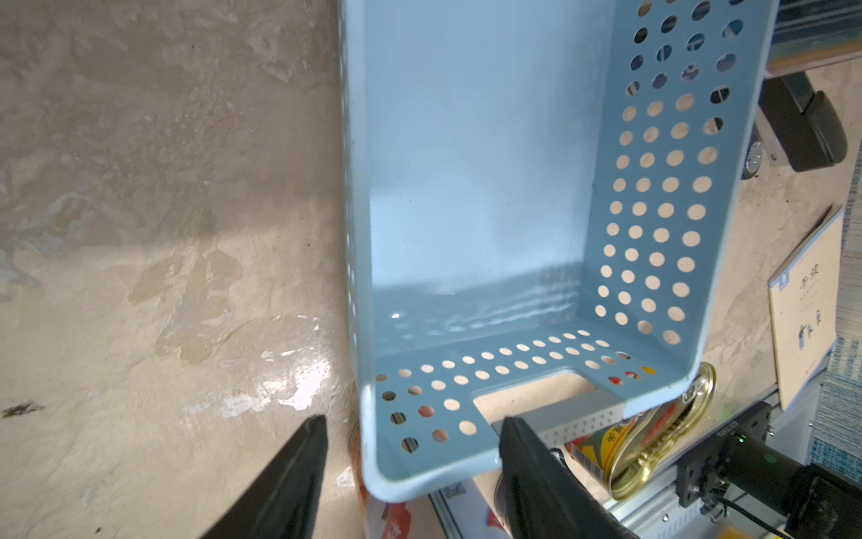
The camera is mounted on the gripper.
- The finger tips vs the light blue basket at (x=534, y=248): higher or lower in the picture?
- Lower
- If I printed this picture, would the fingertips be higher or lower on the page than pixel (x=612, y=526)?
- Higher
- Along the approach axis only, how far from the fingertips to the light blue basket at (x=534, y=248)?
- Approx. 5.6 inches
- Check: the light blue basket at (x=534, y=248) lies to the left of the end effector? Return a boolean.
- False
